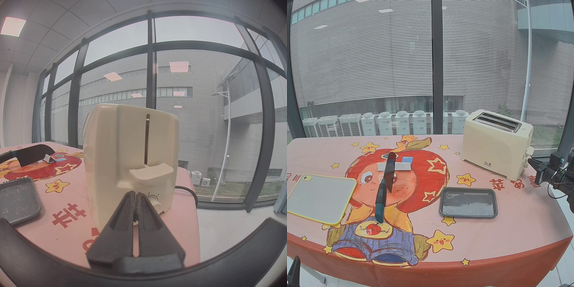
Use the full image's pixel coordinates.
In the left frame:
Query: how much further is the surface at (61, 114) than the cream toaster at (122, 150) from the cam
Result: 166.8 cm
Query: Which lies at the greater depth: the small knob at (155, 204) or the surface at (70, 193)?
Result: The surface at (70, 193)
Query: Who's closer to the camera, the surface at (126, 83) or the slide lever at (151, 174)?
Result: The slide lever at (151, 174)
